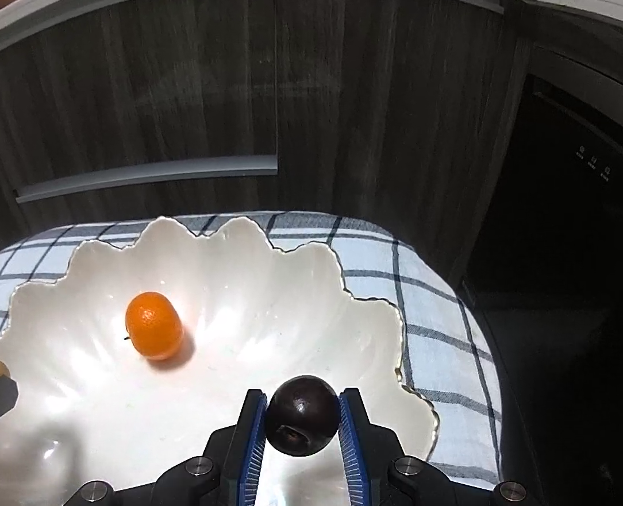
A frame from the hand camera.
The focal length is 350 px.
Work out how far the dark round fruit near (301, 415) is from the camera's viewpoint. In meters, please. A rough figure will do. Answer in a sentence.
The dark round fruit near (301, 415) is at a depth of 0.10 meters.
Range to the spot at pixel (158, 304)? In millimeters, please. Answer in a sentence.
Along the camera's viewing axis, the spot at pixel (158, 304) is 210 millimeters out.
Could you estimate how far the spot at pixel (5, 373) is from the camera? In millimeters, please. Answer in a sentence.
The z-distance from the camera to the spot at pixel (5, 373) is 123 millimeters.
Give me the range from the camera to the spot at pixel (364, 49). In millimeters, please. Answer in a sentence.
From where the picture was taken, the spot at pixel (364, 49) is about 483 millimeters away.
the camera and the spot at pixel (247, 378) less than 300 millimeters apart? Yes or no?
yes
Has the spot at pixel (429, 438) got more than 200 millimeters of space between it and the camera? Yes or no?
no
